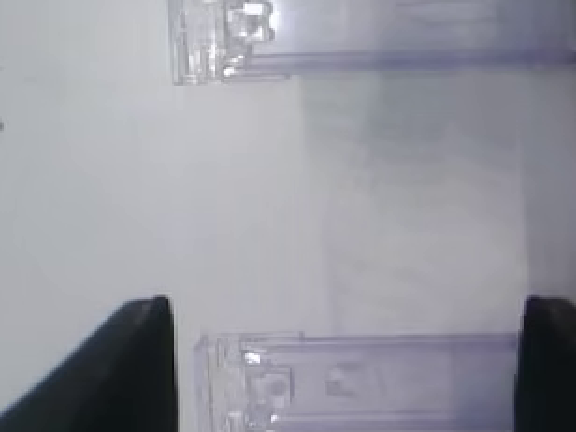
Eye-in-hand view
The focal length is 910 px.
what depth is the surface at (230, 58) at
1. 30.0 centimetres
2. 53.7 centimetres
1. 30.0 centimetres
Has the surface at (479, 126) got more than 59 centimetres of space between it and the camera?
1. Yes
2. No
2. No
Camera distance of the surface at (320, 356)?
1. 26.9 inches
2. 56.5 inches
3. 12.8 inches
3. 12.8 inches
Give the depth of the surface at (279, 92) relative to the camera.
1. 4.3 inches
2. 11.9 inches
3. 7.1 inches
2. 11.9 inches
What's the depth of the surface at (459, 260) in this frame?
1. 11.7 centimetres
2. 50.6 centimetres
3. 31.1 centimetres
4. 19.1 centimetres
3. 31.1 centimetres
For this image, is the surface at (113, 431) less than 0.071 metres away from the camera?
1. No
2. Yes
1. No
